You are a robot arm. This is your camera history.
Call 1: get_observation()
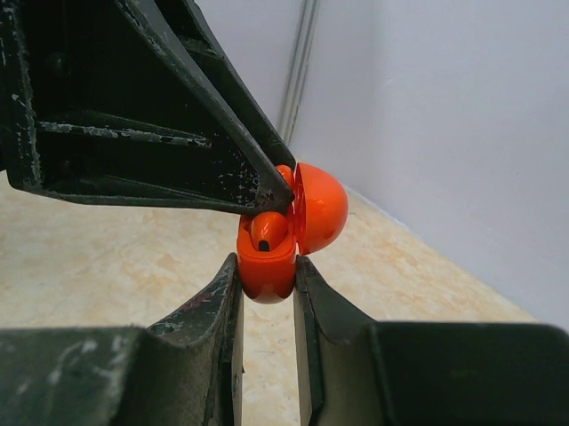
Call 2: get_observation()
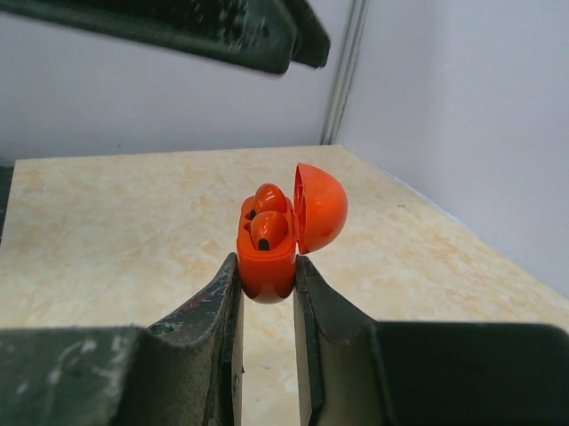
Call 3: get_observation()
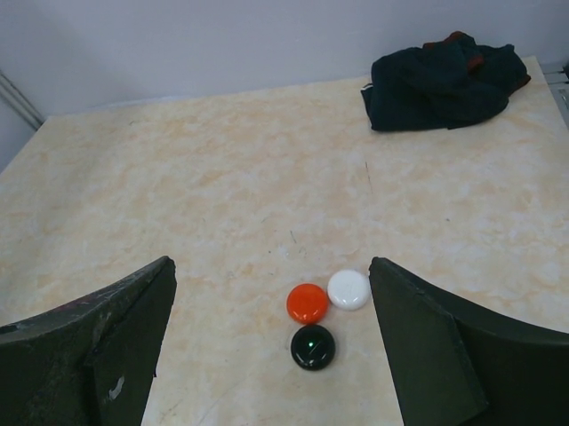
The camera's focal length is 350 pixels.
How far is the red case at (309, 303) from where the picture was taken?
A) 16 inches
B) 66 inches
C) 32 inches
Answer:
A) 16 inches
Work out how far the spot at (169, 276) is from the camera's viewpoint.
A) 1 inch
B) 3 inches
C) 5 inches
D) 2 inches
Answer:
C) 5 inches
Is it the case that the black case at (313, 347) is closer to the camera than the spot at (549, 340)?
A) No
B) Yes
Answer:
A) No
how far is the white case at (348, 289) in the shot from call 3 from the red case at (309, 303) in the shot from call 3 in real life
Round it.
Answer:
2 inches.
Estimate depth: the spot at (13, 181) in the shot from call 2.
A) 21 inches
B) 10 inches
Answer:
A) 21 inches
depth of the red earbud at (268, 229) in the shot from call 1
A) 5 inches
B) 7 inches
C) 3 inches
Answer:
A) 5 inches
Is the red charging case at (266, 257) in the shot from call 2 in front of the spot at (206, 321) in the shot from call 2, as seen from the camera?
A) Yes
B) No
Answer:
B) No
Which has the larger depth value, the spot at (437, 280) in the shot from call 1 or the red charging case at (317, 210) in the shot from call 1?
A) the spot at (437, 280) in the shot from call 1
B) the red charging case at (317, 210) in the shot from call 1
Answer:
A) the spot at (437, 280) in the shot from call 1
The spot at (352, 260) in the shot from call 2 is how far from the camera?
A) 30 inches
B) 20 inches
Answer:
B) 20 inches
